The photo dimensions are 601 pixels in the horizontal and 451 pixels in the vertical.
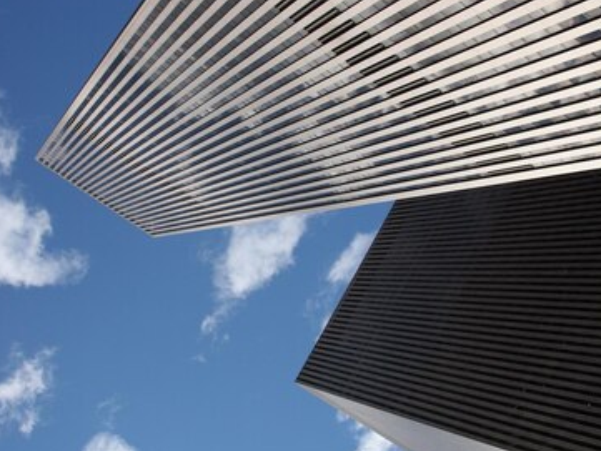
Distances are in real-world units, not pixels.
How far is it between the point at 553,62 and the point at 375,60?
16191mm

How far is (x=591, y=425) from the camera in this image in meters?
77.7

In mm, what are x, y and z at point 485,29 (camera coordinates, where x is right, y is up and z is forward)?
(13877, 14878, 52661)

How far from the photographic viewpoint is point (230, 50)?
247 feet

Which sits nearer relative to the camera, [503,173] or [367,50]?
[367,50]

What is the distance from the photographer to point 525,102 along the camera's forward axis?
6176cm

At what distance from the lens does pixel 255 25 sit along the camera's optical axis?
2655 inches

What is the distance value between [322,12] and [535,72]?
60.8 feet

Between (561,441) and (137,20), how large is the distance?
70.4 metres

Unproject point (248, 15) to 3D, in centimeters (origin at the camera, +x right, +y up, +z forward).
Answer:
(-515, 2049, 6564)

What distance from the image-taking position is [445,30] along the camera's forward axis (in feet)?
182

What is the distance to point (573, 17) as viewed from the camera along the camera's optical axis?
48.6 m

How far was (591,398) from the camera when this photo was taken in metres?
80.4

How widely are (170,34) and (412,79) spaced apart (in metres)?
30.7

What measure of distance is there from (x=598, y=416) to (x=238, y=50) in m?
57.5

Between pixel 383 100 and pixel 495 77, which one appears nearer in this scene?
pixel 495 77

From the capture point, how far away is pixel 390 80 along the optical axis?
219 ft

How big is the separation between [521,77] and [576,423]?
1714 inches

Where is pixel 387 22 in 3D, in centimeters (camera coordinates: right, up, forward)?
(718, 1715, 5791)

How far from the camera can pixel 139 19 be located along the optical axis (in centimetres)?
7862

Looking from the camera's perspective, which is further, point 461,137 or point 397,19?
point 461,137
